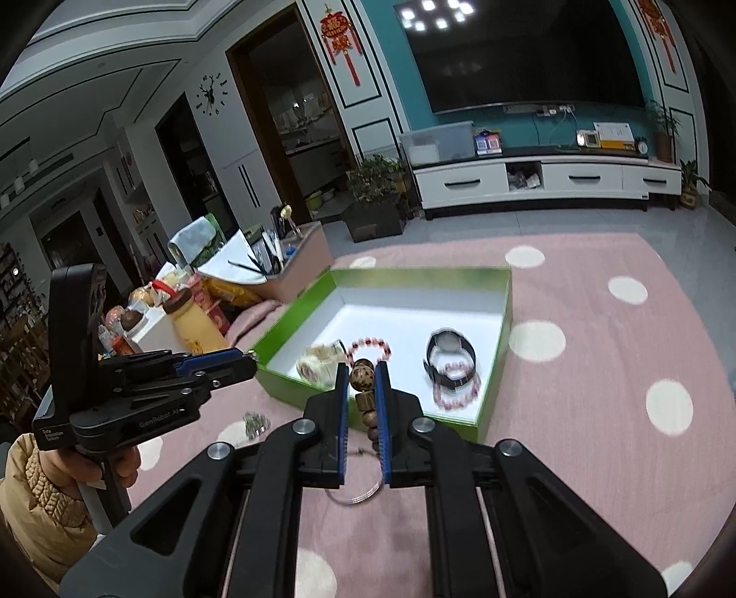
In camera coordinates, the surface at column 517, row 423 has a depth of 0.2 m.
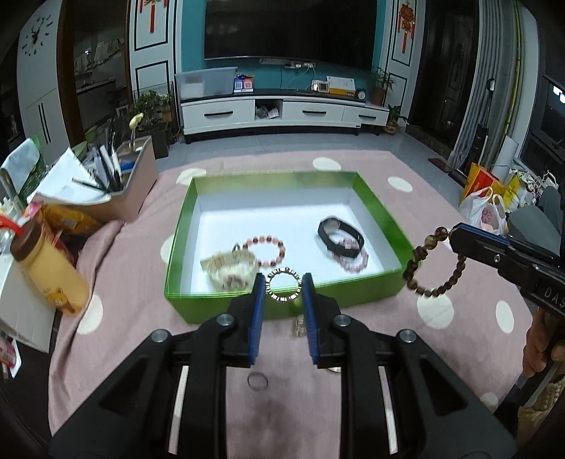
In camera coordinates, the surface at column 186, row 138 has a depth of 1.6 m.
